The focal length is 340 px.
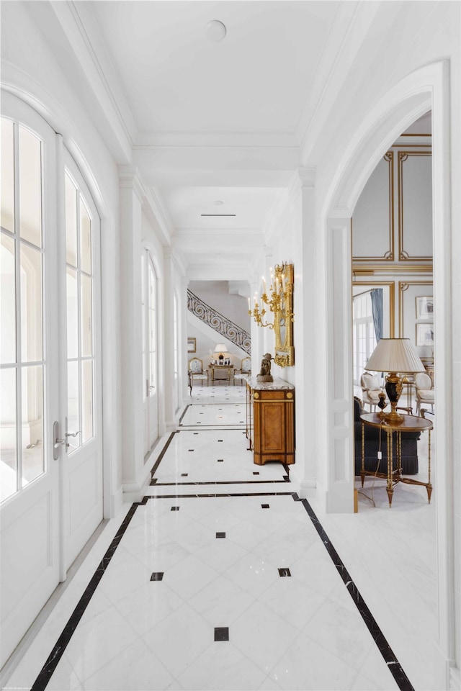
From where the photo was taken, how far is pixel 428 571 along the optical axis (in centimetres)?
224

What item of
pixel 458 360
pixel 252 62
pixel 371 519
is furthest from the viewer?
pixel 371 519

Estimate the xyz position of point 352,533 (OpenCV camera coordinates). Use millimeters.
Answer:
(962, 1478, 2699)

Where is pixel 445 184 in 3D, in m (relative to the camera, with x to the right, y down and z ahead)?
(0.90, -0.67, 1.43)

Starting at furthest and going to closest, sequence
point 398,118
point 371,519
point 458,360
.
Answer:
point 371,519 > point 398,118 > point 458,360

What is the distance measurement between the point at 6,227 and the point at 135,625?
7.05 ft

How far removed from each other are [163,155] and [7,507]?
3.15m

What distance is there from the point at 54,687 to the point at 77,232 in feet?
8.47

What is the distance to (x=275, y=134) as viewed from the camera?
131 inches

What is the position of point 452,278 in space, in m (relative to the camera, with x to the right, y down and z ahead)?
(0.92, -0.28, 1.42)

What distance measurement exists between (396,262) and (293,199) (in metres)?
3.16

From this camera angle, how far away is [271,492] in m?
3.50

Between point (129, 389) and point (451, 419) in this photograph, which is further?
point (129, 389)

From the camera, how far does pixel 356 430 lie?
3527 millimetres

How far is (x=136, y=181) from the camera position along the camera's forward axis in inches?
133

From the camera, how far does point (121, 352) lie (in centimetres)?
333

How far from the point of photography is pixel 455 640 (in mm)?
1414

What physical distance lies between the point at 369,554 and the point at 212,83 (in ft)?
12.1

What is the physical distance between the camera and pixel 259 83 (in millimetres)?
2662

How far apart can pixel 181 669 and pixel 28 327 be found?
184cm

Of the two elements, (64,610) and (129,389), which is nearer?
(64,610)

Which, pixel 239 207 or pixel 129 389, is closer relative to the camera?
pixel 129 389

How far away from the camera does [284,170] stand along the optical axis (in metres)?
3.39
